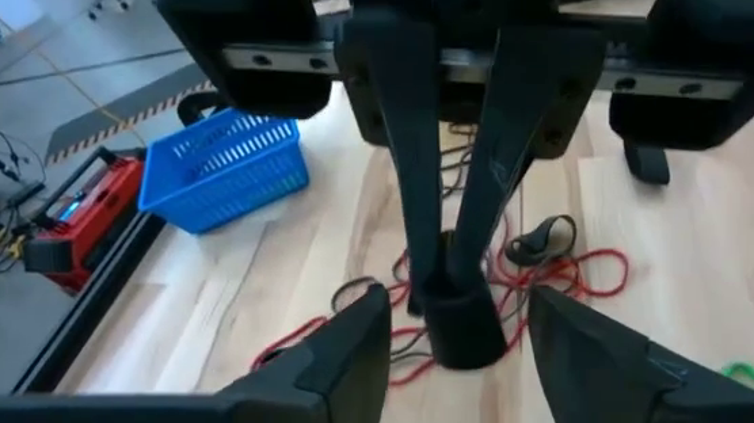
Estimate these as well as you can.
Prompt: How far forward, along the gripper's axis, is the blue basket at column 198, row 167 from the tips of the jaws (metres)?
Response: 0.368 metres.

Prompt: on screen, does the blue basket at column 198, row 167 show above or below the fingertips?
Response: Above.

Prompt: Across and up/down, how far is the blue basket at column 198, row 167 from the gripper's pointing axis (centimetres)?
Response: 25.2 centimetres left, 4.6 centimetres down.

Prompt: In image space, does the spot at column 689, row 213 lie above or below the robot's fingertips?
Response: Above.

